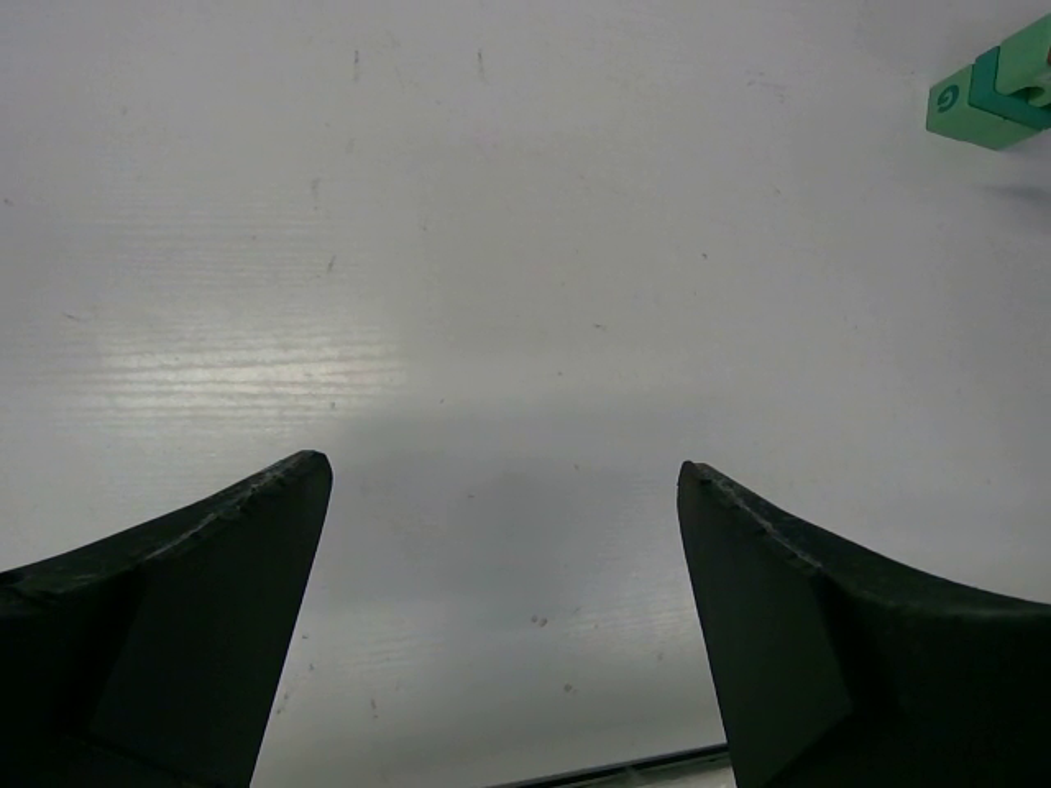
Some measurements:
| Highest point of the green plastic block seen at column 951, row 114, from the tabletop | 29 millimetres |
